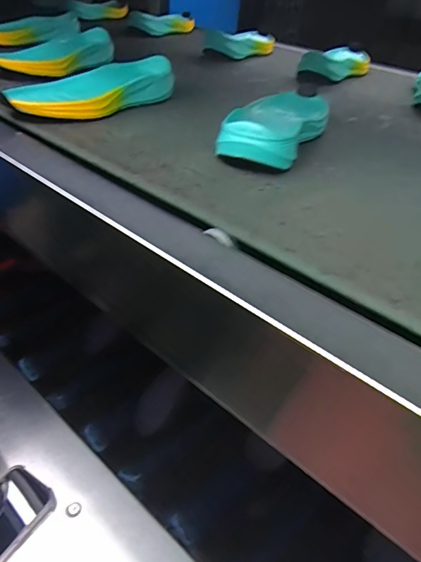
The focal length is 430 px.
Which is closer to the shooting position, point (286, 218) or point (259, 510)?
point (286, 218)

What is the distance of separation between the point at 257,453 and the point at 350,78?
0.665 metres

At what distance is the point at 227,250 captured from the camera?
29.6 centimetres

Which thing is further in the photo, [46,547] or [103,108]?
[46,547]

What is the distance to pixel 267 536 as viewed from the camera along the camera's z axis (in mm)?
572

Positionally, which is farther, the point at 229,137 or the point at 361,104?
the point at 361,104

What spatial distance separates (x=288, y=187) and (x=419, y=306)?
16.4 centimetres

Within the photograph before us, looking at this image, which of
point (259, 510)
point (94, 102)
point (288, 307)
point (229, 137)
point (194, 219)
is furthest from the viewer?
point (259, 510)

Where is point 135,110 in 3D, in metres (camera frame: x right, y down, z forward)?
(-0.092, -0.207, 0.508)

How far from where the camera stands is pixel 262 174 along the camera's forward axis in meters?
0.395

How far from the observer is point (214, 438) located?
2.278 feet

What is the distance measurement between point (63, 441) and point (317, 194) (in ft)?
1.617

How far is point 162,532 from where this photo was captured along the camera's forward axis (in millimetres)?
541

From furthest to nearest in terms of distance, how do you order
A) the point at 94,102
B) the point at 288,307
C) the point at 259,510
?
the point at 259,510 > the point at 94,102 > the point at 288,307

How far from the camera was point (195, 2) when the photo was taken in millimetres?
1212

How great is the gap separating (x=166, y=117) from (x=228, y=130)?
6.21 inches

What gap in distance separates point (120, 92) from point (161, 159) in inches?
5.86

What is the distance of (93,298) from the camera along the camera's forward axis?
67.1 cm

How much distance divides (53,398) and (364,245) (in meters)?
0.601

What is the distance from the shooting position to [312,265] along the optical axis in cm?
28.3

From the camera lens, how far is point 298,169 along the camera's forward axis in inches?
16.35

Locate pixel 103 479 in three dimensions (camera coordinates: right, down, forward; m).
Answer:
(-0.142, 0.262, 0.575)

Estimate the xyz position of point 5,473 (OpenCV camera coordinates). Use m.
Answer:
(-0.273, 0.255, 0.574)
